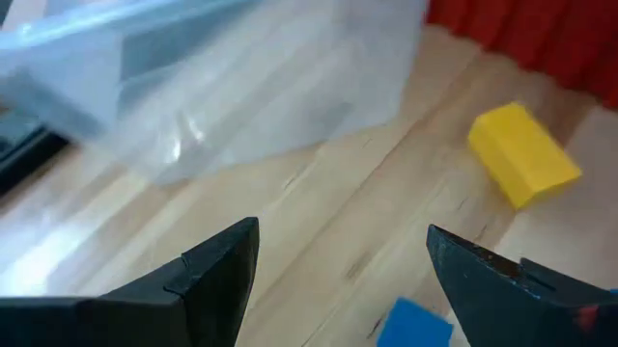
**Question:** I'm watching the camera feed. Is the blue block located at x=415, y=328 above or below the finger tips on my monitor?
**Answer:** Below

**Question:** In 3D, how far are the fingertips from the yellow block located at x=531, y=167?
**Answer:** 14.6 centimetres

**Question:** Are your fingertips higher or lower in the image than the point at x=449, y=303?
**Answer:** Higher

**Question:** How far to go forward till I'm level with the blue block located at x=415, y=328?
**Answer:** 2.6 centimetres

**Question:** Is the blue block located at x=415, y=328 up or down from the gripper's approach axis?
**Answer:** Down

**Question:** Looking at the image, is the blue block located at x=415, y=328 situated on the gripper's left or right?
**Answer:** Right

